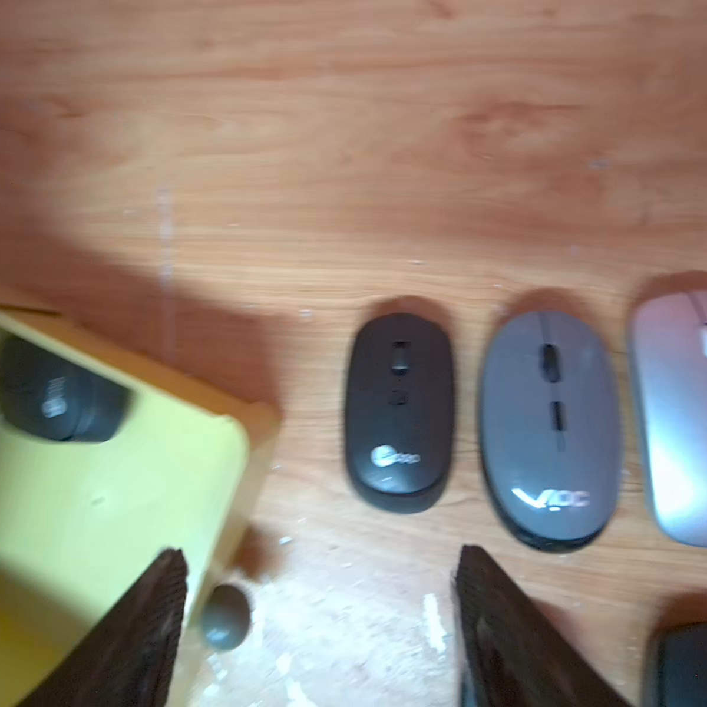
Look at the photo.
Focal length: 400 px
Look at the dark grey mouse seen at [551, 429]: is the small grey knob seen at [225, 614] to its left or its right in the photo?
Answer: Left.
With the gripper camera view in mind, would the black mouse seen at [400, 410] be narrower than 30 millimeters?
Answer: Nope.
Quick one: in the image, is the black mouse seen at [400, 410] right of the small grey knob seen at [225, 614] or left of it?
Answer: Right.
